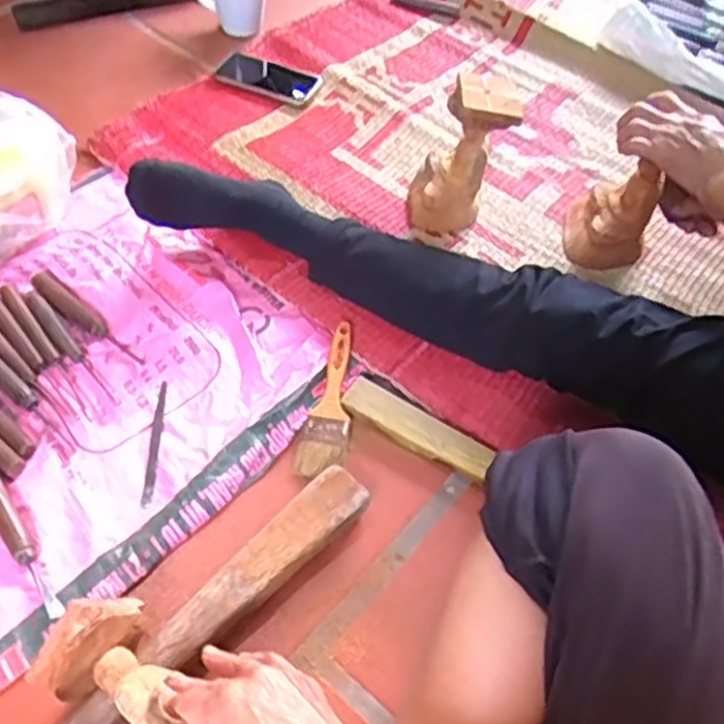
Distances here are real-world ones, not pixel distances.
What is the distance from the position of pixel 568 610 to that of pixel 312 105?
0.828 m

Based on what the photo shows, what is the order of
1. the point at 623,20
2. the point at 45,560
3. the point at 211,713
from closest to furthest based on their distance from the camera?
the point at 211,713 < the point at 45,560 < the point at 623,20

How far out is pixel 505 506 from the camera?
515mm

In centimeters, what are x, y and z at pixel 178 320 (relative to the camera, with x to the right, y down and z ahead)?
(-19.9, -4.5, 81.5)

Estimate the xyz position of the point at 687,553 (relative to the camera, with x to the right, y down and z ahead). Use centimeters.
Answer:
(20.8, 12.2, 48.1)

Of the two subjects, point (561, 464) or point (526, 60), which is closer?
point (561, 464)

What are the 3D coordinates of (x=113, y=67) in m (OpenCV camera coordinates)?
(-0.370, -0.439, 1.122)

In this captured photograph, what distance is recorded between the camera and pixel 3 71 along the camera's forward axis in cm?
110.5

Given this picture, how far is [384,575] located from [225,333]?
1.014ft

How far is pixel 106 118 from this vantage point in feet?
3.302

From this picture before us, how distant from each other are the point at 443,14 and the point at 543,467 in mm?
958

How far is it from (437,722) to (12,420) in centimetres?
49.3

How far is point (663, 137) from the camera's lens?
31.24 inches

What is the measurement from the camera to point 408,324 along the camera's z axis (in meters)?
0.828

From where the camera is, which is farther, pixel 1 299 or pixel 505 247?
pixel 505 247

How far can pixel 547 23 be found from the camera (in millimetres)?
1284

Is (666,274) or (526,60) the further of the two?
(526,60)

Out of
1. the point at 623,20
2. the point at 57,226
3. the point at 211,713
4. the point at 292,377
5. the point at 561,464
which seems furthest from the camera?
the point at 623,20

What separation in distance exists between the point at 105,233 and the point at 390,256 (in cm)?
34.6

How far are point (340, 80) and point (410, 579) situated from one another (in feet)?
2.480

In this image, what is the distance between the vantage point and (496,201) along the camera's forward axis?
98.5 centimetres

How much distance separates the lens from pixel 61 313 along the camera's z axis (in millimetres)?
815

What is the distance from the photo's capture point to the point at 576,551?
48.2cm
